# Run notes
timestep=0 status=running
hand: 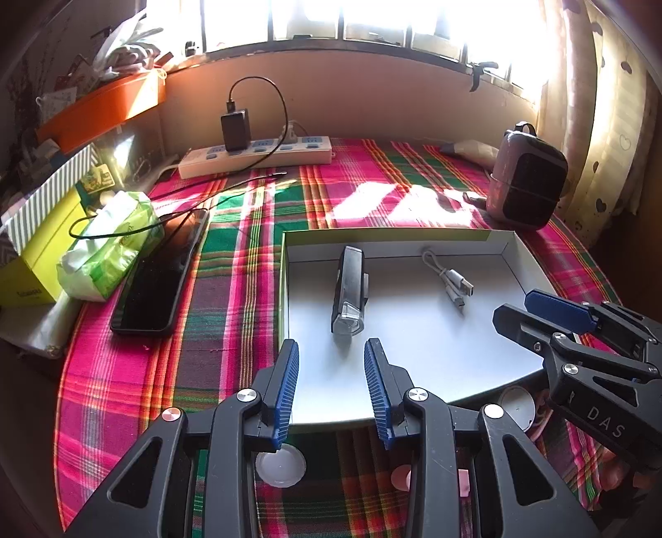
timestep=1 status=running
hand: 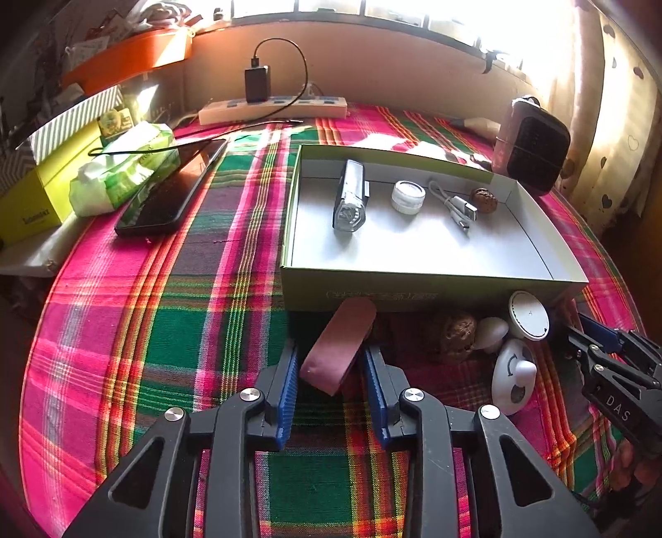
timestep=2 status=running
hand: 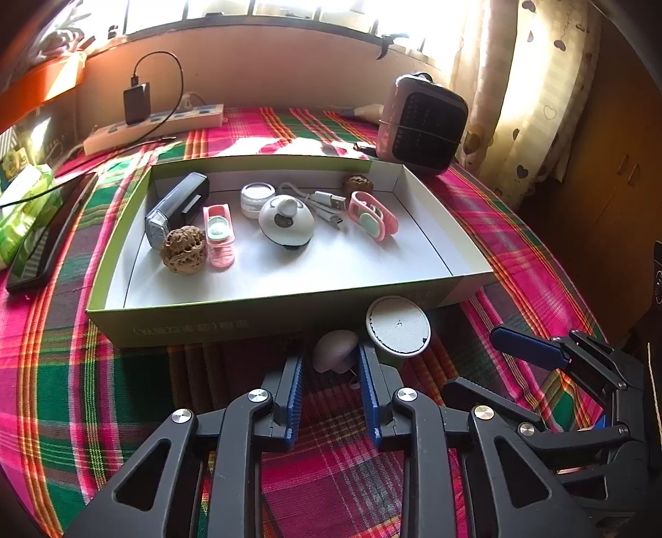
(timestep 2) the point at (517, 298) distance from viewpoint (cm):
20.2
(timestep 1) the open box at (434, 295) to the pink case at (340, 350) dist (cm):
6.1
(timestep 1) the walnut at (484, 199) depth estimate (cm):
20.3
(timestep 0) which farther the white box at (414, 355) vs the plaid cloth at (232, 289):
plaid cloth
